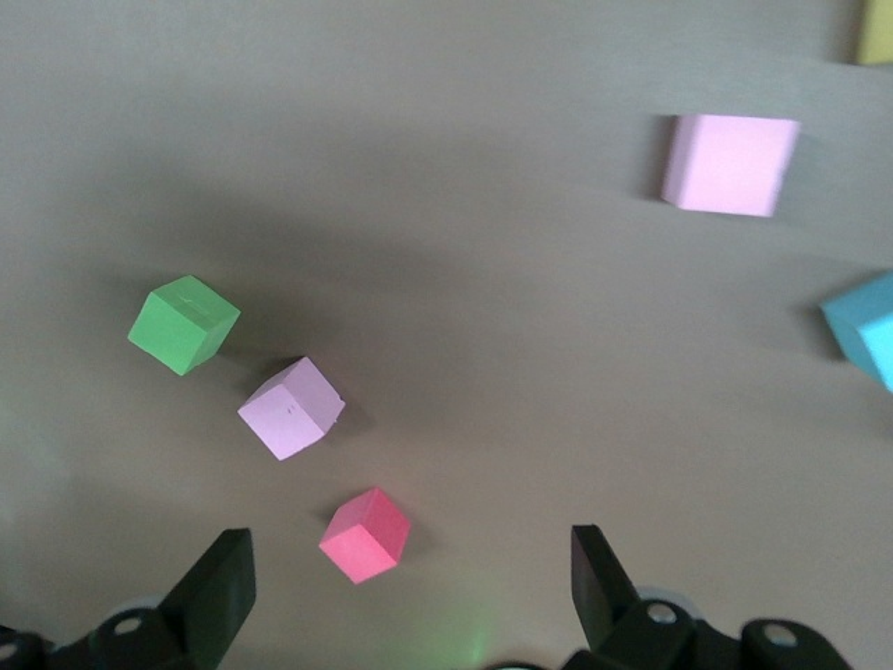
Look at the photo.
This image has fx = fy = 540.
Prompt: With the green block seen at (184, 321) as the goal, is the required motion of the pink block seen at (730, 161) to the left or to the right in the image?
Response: left

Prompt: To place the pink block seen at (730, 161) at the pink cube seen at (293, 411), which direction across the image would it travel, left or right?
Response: left

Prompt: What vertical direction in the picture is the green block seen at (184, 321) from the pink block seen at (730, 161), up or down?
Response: down

